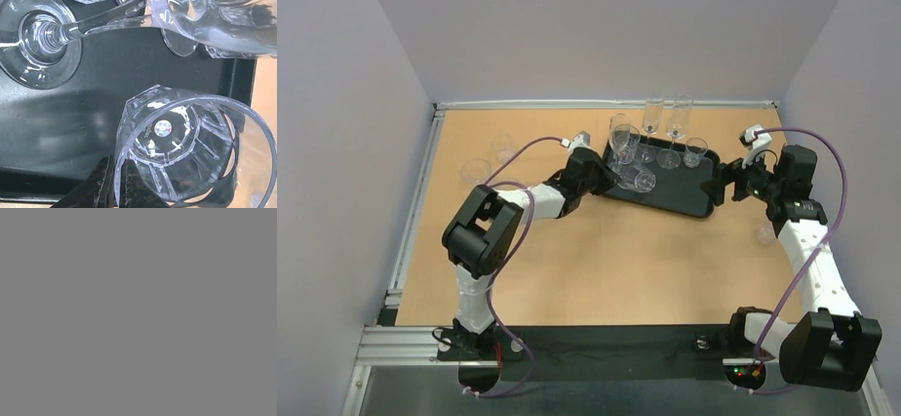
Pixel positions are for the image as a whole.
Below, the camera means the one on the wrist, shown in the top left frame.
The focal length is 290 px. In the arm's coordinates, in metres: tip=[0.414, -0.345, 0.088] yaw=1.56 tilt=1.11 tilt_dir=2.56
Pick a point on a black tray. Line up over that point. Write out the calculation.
Black tray: at (32, 137)
Where the gripper would land: (46, 155)
Gap right in the picture ≈ -0.010 m
Gap up in the picture ≈ 0.013 m
Picture right, in the arm's axes = (cos(yaw), sin(yaw)) = (cos(1.56), sin(1.56)) = (0.011, 1.000)
Picture up, in the arm's axes = (-sin(yaw), cos(yaw)) = (-1.000, 0.011)
Move = gap right × picture right + gap up × picture up = -0.010 × (0.011, 1.000) + 0.013 × (-1.000, 0.011) = (-0.013, -0.010) m
New position = tip + move = (0.414, -0.345) + (-0.013, -0.010) = (0.401, -0.355) m
Distance to move = √((-0.013)² + (-0.010)²) = 0.016 m
Lined up before the move (within 0.02 m)? 0.016 < 0.02, so yes
